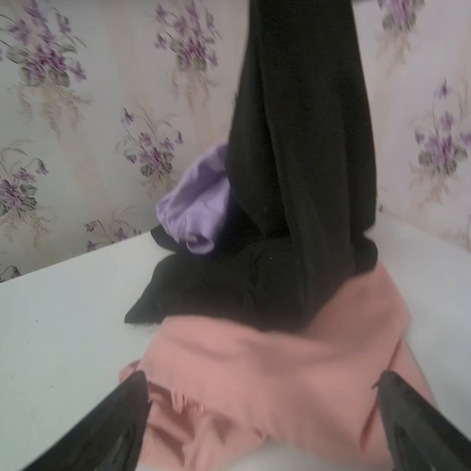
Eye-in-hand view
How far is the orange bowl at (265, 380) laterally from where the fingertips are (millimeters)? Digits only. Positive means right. Not found
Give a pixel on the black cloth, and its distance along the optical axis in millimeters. (302, 123), 159mm
